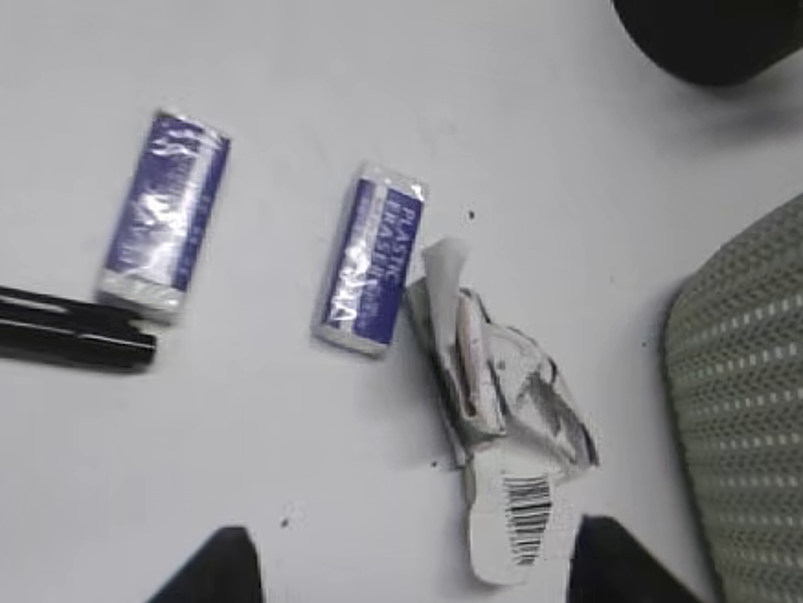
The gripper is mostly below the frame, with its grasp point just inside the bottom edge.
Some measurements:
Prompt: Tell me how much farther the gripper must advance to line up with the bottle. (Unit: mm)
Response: 206mm.

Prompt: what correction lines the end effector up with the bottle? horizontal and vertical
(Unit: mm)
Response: Right 94mm / up 60mm.

